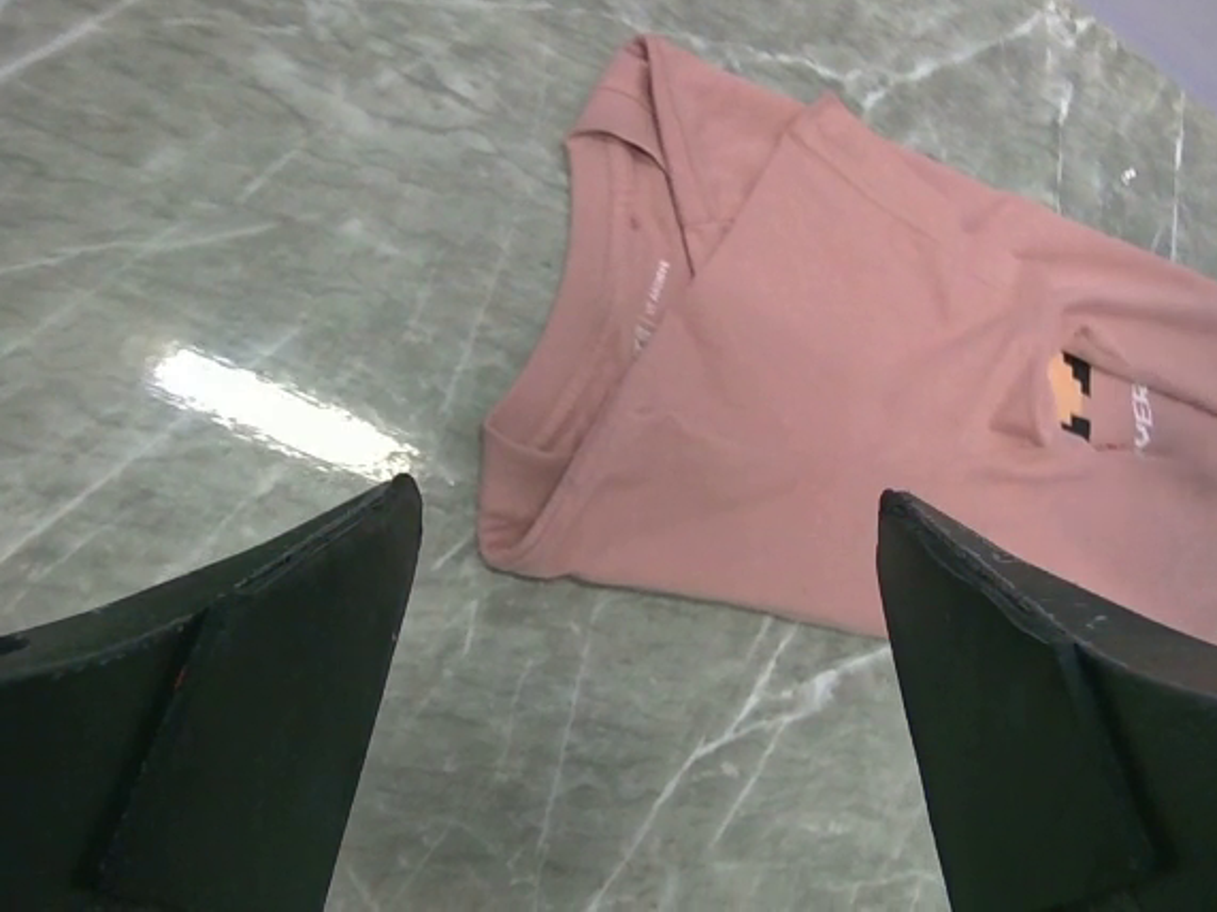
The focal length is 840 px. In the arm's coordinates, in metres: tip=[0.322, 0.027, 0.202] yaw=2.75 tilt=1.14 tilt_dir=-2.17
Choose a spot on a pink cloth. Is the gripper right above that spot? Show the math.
Pink cloth: pixel (806, 320)
Spot straight below the gripper: (459, 546)
Gap right in the image ≈ 0.146 m
Gap up in the image ≈ 0.107 m
Image right, in the arm's axes = (cos(yaw), sin(yaw)) = (cos(2.75), sin(2.75)) = (-0.924, 0.382)
Image up, in the arm's axes = (-sin(yaw), cos(yaw)) = (-0.382, -0.924)
Move = gap right × image right + gap up × image up = 0.146 × (-0.924, 0.382) + 0.107 × (-0.382, -0.924) = (-0.176, -0.043) m
Goal = tip + move = (0.322, 0.027) + (-0.176, -0.043) = (0.146, -0.016) m
Distance to move = √((-0.176)² + (-0.043)²) = 0.181 m
Lined up (within 0.02 m)? 0.181 ≥ 0.02, so no
